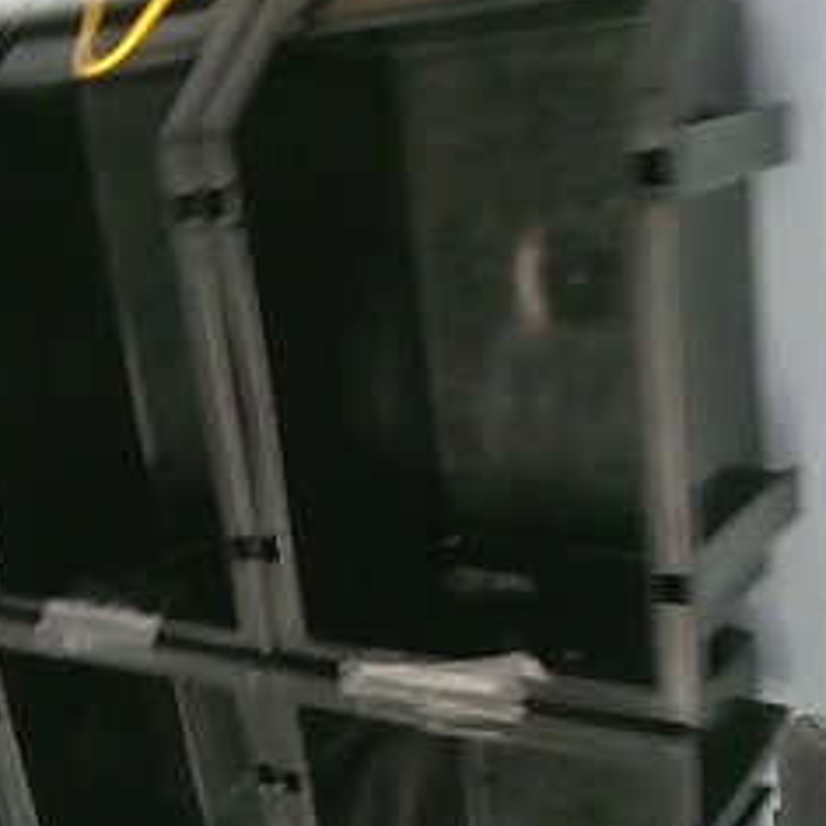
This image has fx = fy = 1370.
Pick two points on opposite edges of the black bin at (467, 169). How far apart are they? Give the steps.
Real size ~ 12.4 cm
Opposite edges: (251, 377), (751, 291)
Size in the image = sqrt((751 - 251)**2 + (377 - 291)**2) = 507 px
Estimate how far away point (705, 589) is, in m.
0.304
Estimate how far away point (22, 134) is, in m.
0.423
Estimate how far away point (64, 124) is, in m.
0.436
